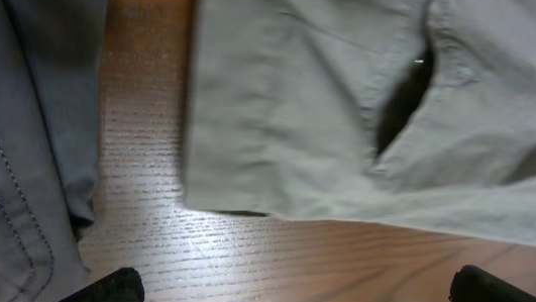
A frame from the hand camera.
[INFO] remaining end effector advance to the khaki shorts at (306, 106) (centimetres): 12
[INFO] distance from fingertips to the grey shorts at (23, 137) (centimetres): 11
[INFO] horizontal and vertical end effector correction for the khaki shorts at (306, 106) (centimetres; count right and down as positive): [1, -2]
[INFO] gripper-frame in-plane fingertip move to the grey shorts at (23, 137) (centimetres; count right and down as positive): [-10, -3]
